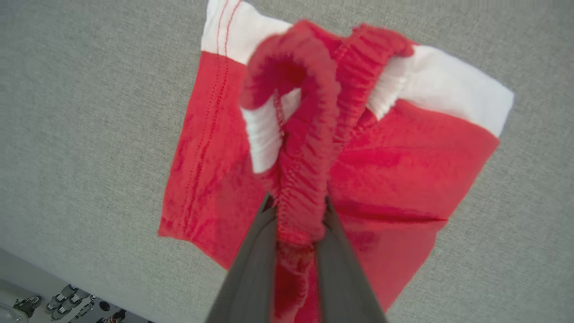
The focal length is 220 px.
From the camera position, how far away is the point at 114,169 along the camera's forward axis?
6.51 inches

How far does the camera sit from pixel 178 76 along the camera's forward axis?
149 millimetres

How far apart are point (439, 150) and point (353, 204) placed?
6.4cm

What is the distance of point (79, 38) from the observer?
5.81 inches

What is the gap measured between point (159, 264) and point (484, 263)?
260 millimetres

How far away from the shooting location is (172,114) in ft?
0.51

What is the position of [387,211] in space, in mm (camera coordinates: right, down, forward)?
(66, 33, 144)

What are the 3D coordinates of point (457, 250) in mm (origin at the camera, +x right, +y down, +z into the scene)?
(129, 67, 163)

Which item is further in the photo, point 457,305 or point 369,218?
point 457,305

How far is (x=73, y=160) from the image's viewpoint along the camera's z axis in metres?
0.17

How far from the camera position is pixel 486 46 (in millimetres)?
140

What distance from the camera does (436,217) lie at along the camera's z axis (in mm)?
150

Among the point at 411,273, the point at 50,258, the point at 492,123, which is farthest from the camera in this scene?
the point at 50,258

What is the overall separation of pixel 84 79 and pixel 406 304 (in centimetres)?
29.9

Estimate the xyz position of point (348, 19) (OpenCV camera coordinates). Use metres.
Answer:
(0.039, -0.091, 0.139)

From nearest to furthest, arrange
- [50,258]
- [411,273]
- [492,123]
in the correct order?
[492,123]
[411,273]
[50,258]

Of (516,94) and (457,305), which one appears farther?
(457,305)

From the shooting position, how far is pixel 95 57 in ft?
0.49

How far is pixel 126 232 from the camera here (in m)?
0.18

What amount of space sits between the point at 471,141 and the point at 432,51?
61 mm

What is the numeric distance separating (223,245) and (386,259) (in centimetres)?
11.7

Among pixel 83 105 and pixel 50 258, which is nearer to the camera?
pixel 83 105

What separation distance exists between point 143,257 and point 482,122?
10.75 inches
